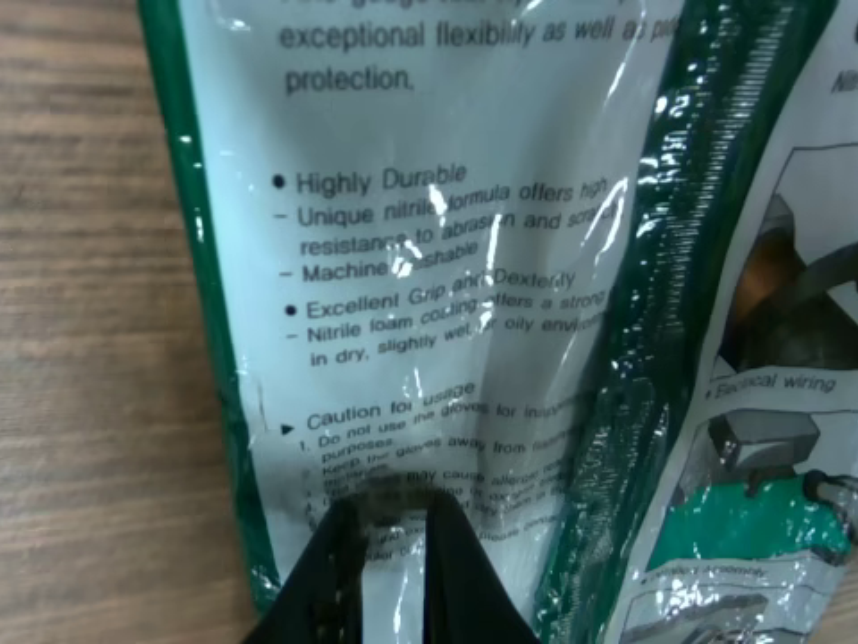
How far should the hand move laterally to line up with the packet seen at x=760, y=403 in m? right 0.06 metres
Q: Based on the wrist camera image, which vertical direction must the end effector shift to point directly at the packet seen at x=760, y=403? up
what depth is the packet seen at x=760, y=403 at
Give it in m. about 0.10 metres
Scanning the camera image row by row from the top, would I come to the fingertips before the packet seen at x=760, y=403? no
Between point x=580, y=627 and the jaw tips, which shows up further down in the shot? point x=580, y=627
